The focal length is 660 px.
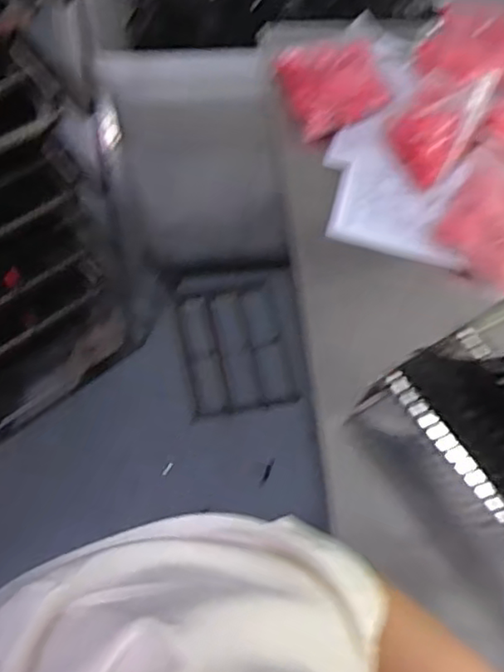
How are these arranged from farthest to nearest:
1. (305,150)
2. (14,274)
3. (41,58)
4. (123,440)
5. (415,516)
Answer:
(123,440) → (14,274) → (41,58) → (305,150) → (415,516)

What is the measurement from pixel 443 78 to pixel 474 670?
62.5 centimetres

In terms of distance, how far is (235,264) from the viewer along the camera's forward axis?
1456 mm

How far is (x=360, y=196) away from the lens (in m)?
0.74

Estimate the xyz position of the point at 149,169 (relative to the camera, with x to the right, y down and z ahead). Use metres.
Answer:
(-0.182, -0.296, 1.168)

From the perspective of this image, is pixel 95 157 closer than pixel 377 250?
No

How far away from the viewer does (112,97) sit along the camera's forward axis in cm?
100.6

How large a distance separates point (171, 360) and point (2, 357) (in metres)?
0.39

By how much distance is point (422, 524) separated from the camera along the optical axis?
68.1cm

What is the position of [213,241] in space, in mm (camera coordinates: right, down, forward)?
(-80, -199, 1376)

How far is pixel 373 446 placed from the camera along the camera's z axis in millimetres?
677

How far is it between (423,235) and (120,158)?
597 mm

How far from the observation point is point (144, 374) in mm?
1457

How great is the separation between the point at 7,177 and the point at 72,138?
0.12m

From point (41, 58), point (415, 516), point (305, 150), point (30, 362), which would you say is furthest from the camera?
point (30, 362)

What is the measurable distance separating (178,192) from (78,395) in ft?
1.64

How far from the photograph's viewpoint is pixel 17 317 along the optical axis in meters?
1.17

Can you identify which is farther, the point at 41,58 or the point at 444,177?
the point at 41,58

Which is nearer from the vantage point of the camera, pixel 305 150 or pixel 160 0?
pixel 305 150

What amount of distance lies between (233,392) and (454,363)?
3.119 feet

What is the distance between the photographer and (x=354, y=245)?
2.314ft

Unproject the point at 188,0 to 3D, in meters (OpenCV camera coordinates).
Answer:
(-0.144, -0.752, 1.486)

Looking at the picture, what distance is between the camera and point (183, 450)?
1433 millimetres
